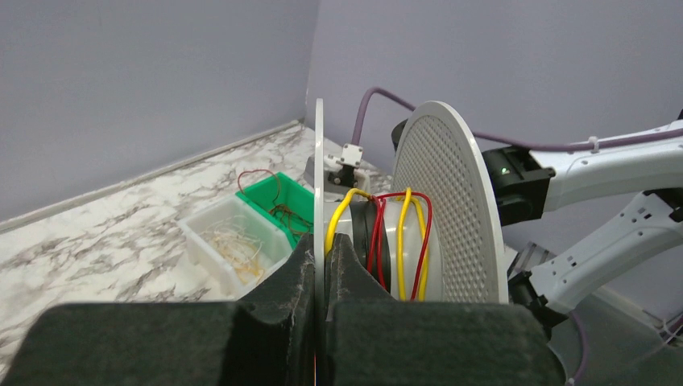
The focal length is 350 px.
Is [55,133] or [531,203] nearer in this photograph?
[531,203]

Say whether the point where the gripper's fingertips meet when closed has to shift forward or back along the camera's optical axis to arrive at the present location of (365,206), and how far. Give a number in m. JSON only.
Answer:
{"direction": "forward", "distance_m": 0.041}

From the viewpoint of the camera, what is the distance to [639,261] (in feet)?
1.47

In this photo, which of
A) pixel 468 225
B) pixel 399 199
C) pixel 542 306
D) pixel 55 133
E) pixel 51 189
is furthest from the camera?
pixel 51 189

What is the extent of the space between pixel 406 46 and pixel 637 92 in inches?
18.03

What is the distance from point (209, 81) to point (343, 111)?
38.1cm

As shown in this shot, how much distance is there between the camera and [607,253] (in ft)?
1.48

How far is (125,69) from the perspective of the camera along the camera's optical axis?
640mm

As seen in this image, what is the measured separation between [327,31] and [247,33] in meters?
0.24

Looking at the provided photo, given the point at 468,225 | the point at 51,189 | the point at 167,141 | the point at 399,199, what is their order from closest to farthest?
the point at 468,225 < the point at 399,199 < the point at 51,189 < the point at 167,141

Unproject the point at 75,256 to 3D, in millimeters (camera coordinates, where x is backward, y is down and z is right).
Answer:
(-588, 102, -460)

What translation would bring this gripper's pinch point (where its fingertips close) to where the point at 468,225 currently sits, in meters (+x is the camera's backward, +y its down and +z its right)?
(0.006, -0.007, 0.058)

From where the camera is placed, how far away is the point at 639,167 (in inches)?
13.68

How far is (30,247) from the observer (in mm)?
587

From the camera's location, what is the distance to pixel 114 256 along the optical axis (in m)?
0.60

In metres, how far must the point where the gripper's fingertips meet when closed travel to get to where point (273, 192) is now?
0.60

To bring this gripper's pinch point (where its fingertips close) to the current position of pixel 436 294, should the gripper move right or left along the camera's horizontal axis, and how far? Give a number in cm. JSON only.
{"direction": "right", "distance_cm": 5.1}

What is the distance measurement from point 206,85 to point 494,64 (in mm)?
629

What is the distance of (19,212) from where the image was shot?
634 mm

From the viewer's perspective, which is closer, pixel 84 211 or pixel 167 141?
pixel 84 211

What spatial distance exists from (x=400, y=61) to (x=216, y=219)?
56.2 cm

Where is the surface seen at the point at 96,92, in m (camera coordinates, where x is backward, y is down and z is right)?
(-0.623, -0.189, -0.449)

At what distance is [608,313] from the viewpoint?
70.7cm

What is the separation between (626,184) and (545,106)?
0.38 meters

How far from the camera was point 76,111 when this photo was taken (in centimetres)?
61.4

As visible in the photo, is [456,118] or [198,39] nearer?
[456,118]

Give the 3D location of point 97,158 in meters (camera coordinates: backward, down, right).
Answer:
(-0.689, -0.076, -0.494)
